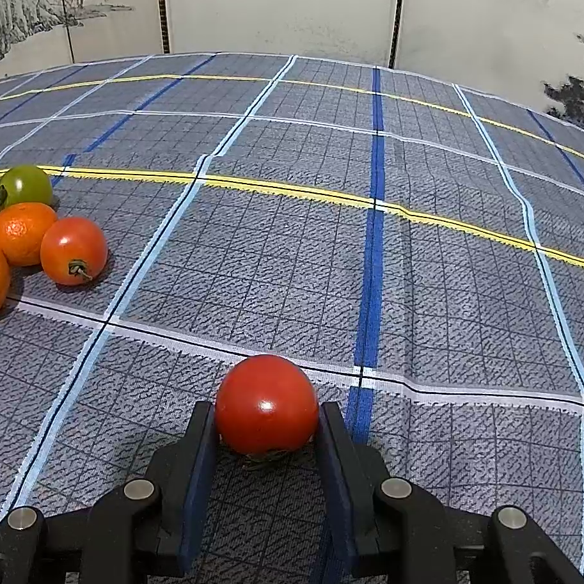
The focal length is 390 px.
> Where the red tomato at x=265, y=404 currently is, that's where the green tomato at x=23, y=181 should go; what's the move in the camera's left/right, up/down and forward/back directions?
Right by 13.4 centimeters, down by 9.8 centimeters and back by 7.7 centimeters.
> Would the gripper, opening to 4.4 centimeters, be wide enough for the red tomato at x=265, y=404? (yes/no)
Yes.
